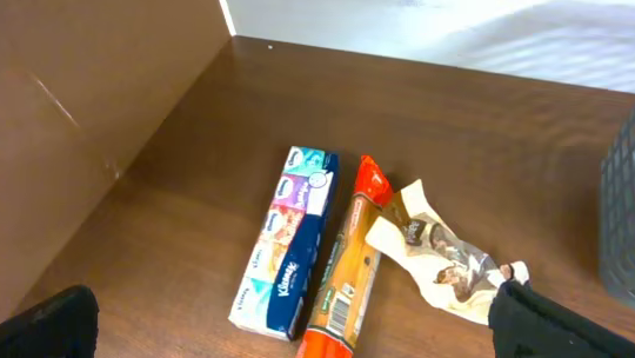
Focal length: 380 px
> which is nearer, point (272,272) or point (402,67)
point (272,272)
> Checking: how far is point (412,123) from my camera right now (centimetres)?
66.0
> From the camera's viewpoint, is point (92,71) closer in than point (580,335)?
No.
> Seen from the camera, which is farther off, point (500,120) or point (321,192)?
point (500,120)
